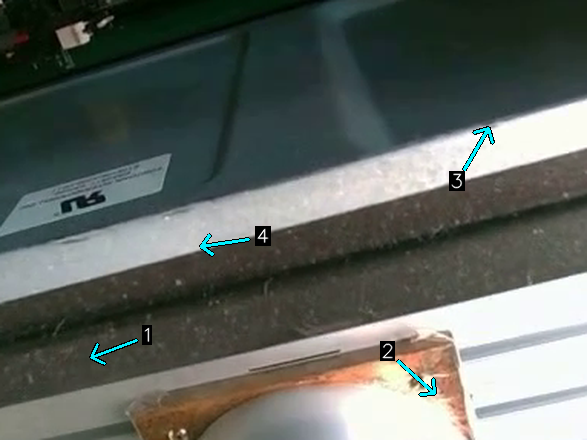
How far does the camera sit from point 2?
The depth is 29.3 cm.
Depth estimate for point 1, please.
Estimated at 6.8 cm.
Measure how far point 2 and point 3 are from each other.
Approximately 25.6 cm.
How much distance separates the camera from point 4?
It's 6.4 cm away.
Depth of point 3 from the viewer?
Roughly 5.8 cm from the viewpoint.
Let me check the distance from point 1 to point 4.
That's roughly 1.8 cm.
